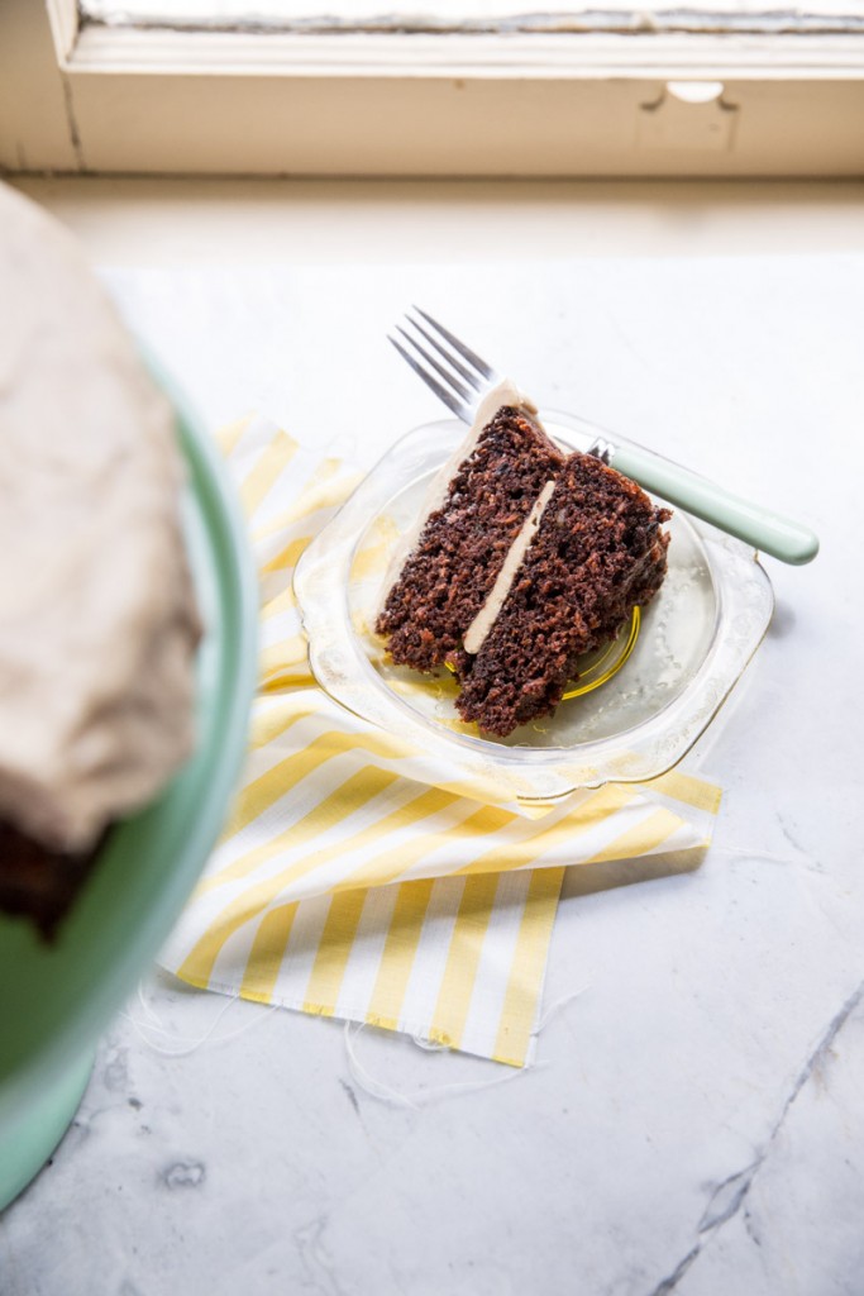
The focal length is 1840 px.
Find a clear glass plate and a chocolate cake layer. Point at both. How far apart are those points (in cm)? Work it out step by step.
Clear glass plate: at (597, 713), depth ≈ 68.2 cm
Chocolate cake layer: at (563, 596), depth ≈ 69.7 cm
Offset in the image plane ≈ 4.5 cm
Depth offset = 69.7 - 68.2 = 1.5 cm
Total distance = √(offset in the image plane² + depth offset²) = √(4.5² + 1.5²) = 4.7 cm
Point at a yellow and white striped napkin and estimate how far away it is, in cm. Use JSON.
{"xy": [383, 833], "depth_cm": 65.4}
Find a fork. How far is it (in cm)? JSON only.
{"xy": [630, 457], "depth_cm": 70.8}
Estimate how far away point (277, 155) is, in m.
0.827
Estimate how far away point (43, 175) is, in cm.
83.1
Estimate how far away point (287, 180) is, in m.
0.840
